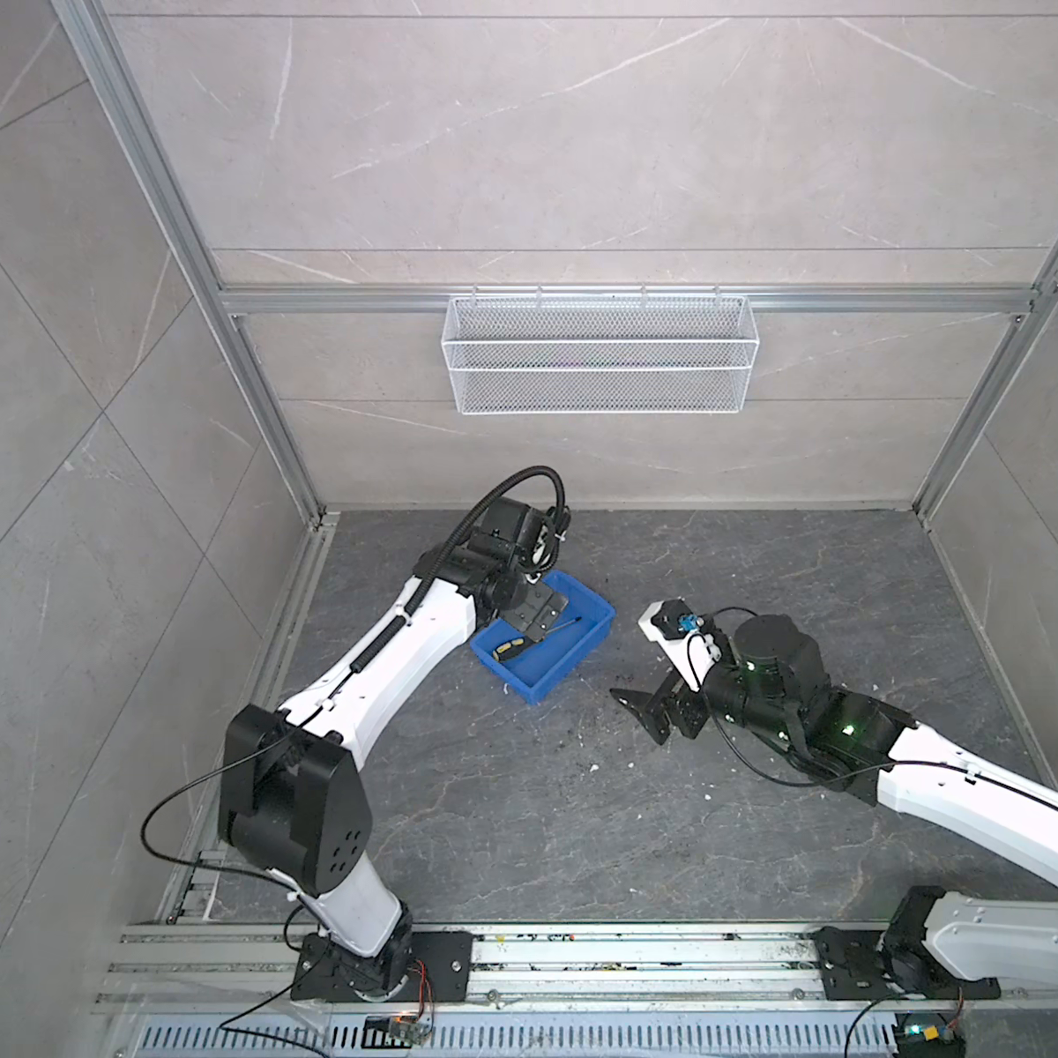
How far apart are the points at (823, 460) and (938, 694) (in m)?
0.455
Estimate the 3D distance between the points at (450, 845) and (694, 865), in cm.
31.8
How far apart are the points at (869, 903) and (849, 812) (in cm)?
11.1
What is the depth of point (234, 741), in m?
0.454
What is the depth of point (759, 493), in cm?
124.8
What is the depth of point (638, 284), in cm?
93.1
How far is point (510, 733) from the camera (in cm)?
94.2
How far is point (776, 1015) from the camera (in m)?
0.723
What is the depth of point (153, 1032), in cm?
71.3
